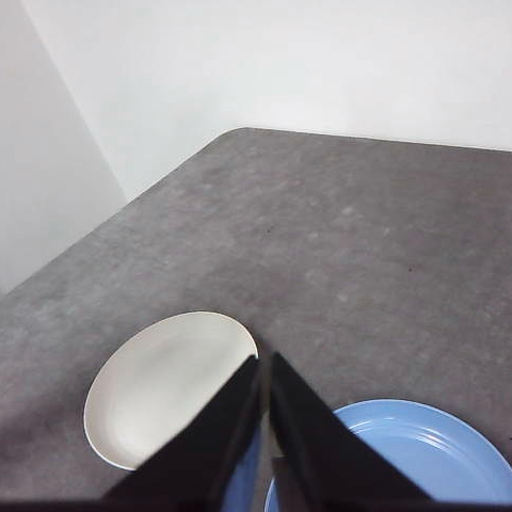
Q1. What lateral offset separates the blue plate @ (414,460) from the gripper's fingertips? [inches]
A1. right by 5.1 inches

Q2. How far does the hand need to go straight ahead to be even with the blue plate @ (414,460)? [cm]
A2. approx. 21.5 centimetres

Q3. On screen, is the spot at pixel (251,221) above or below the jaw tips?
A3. above

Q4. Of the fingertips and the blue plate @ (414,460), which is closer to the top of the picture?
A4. the fingertips

